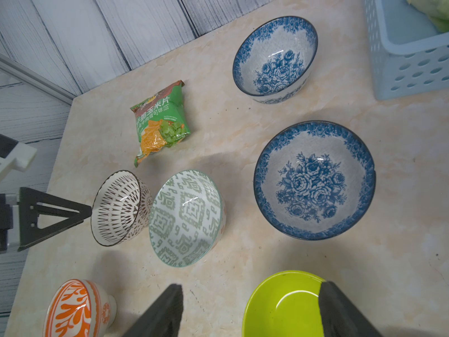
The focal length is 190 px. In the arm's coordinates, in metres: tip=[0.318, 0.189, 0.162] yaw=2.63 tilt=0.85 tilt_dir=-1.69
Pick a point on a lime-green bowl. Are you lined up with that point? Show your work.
Lime-green bowl: at (284, 306)
Where the gripper would land, going straight down: (299, 259)
Error right in the picture ≈ -0.018 m
Error up in the picture ≈ -0.046 m
Picture right, in the arm's axes = (cos(yaw), sin(yaw)) = (cos(2.63), sin(2.63)) = (-0.872, 0.490)
Picture up, in the arm's axes = (-sin(yaw), cos(yaw)) = (-0.490, -0.872)
Move = error right × picture right + error up × picture up = -0.018 × (-0.872, 0.490) + (-0.046) × (-0.490, -0.872) = (0.038, 0.031) m
New position = tip + move = (0.318, 0.189) + (0.038, 0.031) = (0.356, 0.220) m
Length of the move = √(0.038² + 0.031²) = 0.049 m
Lined up (within 0.02 m)? 0.049 ≥ 0.02, so no
